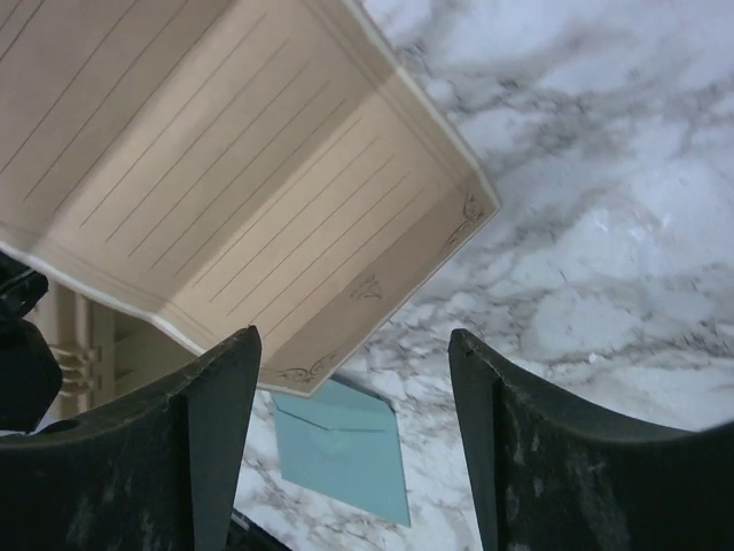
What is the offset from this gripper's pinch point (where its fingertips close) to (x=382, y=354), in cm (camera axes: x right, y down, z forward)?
(1.7, 5.4, 29.1)

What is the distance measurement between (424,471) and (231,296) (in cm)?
27.1

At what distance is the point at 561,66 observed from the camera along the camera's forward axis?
296mm

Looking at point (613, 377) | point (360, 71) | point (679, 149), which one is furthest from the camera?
point (613, 377)

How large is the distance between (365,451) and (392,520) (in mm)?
72

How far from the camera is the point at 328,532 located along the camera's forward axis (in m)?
0.53

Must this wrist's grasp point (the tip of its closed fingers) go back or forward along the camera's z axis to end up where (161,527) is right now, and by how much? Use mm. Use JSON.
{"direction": "back", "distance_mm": 69}

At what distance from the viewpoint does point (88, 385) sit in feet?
1.76

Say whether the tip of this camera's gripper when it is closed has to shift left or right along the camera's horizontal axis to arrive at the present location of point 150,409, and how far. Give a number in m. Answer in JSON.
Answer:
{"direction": "left", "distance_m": 0.035}

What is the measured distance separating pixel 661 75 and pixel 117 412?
0.31 m

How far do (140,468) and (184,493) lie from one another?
0.79 inches

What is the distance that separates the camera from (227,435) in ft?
0.38

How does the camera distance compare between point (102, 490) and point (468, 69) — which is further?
point (468, 69)

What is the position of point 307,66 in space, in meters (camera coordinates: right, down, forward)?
(-0.026, -0.089, 0.187)

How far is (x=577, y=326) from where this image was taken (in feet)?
1.00

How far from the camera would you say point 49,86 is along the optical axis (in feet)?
0.56

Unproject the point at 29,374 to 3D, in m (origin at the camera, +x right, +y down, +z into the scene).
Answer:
(-0.256, 0.072, 0.333)

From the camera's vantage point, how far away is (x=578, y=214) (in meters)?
0.30

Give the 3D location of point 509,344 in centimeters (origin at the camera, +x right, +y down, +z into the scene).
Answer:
(10.6, 5.0, 34.2)

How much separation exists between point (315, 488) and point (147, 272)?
1.341 ft

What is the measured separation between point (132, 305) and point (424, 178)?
0.17 meters

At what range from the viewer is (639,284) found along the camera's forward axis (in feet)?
0.91

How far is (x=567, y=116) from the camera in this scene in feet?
0.97

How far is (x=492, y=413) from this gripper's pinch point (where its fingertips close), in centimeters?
6.3

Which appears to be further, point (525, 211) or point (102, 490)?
point (525, 211)

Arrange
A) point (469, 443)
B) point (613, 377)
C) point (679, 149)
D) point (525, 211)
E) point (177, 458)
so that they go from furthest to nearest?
point (525, 211) > point (613, 377) > point (679, 149) > point (469, 443) > point (177, 458)

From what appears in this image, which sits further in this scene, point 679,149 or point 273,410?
point 273,410
